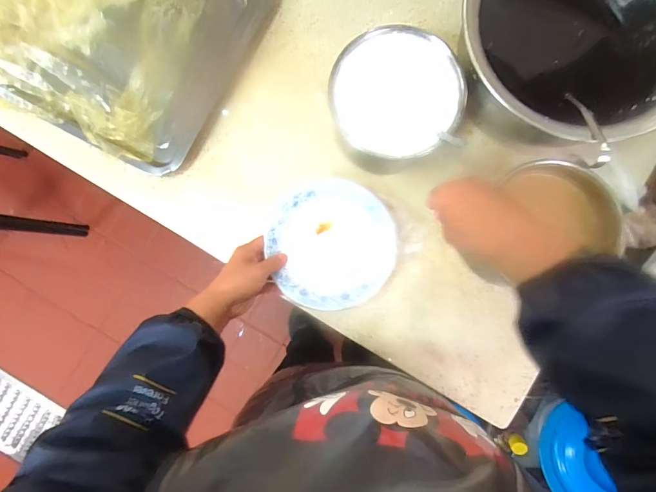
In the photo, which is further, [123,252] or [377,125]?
[123,252]

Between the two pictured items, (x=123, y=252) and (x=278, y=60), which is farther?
(x=123, y=252)

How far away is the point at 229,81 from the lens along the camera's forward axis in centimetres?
52.6

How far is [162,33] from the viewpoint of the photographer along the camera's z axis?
1.697 ft

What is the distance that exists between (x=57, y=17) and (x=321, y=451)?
654 mm

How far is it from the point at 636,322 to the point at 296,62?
502 millimetres

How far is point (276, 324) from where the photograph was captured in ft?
4.46

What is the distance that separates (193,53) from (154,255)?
1.15m

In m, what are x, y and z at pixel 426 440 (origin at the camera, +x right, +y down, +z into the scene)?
(0.067, 0.132, 0.245)

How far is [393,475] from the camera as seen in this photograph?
211mm

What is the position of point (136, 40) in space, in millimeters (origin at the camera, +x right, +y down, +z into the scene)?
(-276, -296, 517)

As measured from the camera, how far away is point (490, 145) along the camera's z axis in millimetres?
515

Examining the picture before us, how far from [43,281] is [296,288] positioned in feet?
4.71

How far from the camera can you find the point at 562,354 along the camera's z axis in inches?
9.61

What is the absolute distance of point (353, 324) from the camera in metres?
0.50

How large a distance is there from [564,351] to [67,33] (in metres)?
0.71

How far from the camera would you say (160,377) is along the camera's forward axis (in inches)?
12.49

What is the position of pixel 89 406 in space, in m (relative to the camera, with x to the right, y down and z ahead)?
(-0.204, 0.137, 0.306)

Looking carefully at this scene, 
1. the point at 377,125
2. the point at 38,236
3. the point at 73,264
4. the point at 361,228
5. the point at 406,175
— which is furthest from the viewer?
the point at 73,264

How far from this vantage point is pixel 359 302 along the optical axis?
1.524ft

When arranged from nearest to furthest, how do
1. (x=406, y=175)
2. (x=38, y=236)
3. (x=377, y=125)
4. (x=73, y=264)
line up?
(x=377, y=125), (x=406, y=175), (x=38, y=236), (x=73, y=264)

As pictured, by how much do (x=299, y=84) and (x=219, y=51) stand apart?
126mm
